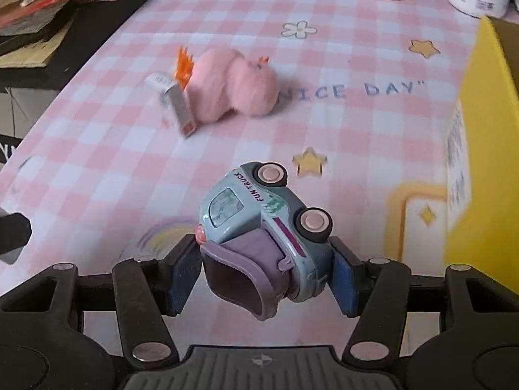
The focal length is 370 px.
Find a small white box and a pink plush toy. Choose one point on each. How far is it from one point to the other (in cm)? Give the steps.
Small white box: at (176, 104), depth ~ 28.3 cm
Pink plush toy: at (233, 85), depth ~ 29.4 cm
Gap in the image plane ~ 4.7 cm
Depth gap = 29.4 - 28.3 = 1.1 cm
Distance = sqrt(gap in the image plane**2 + depth gap**2) = sqrt(4.7**2 + 1.1**2) = 4.8 cm
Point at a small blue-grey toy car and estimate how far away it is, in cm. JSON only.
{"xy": [268, 223], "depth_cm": 11.8}
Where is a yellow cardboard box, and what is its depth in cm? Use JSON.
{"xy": [500, 143], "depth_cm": 15.5}
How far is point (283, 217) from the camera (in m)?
0.12
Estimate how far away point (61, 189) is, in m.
0.30
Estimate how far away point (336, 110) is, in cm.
31.7
